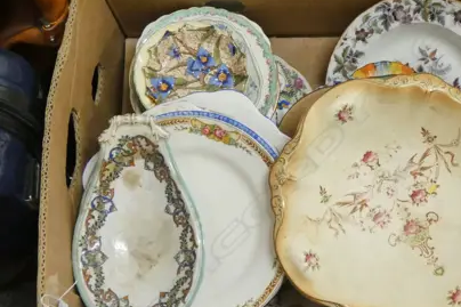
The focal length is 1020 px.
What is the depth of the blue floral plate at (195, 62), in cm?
121.0
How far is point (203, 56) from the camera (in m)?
1.19
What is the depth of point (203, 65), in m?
1.19
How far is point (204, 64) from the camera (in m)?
1.19
